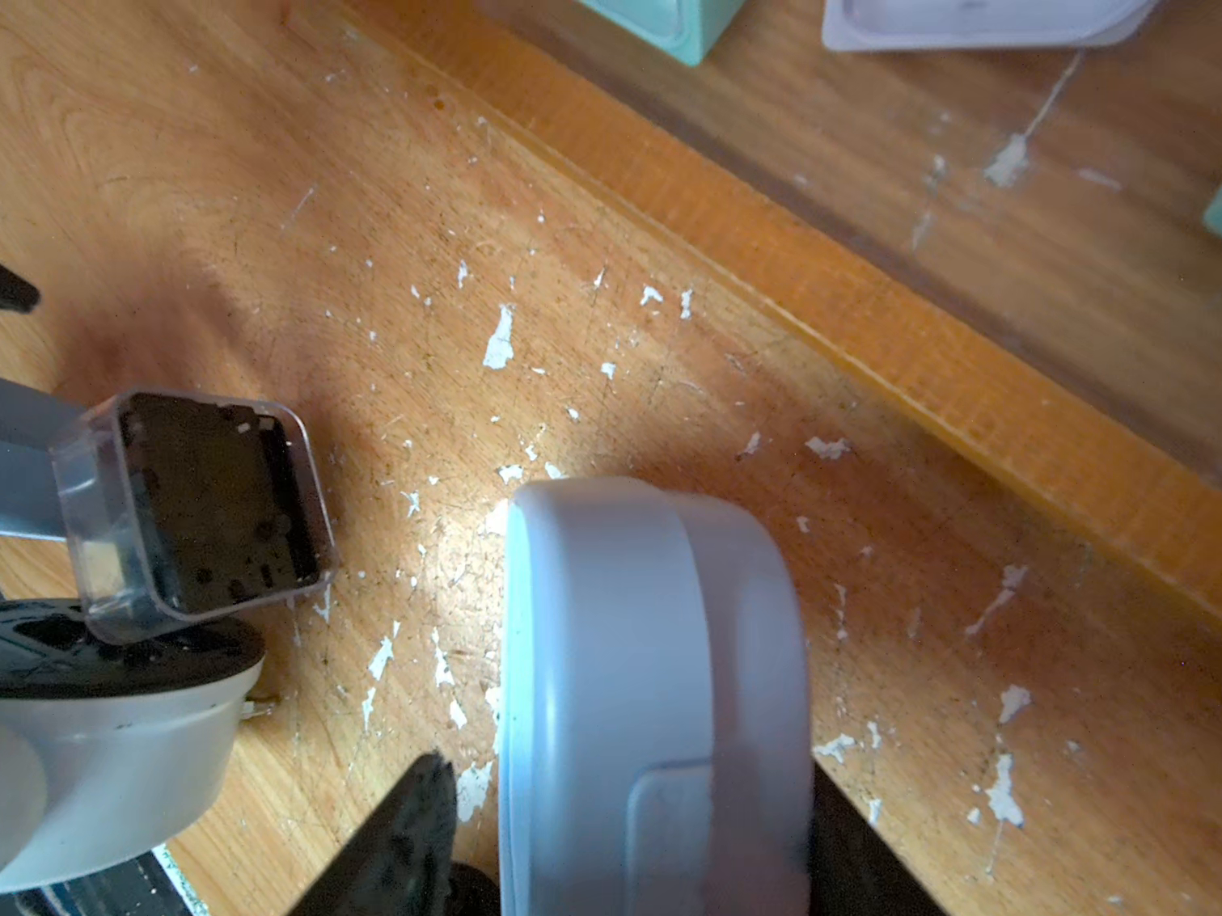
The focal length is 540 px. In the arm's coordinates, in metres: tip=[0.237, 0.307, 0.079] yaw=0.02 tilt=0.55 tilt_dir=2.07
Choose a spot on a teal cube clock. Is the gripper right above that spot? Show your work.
Teal cube clock: pixel (684, 42)
Where the gripper would land: (675, 665)
Gap right in the picture ≈ 0.006 m
Gap up in the picture ≈ 0.150 m
Picture right, in the arm's axes = (cos(yaw), sin(yaw)) = (cos(0.02), sin(0.02)) = (1.000, 0.020)
Picture up, in the arm's axes = (-sin(yaw), cos(yaw)) = (-0.020, 1.000)
Move = gap right × picture right + gap up × picture up = 0.006 × (1.000, 0.020) + 0.150 × (-0.020, 1.000) = (0.003, 0.150) m
New position = tip + move = (0.237, 0.307) + (0.003, 0.150) = (0.240, 0.457) m
Distance to move = √(0.003² + 0.150²) = 0.150 m
Lined up (within 0.02 m)? 0.150 ≥ 0.02, so no
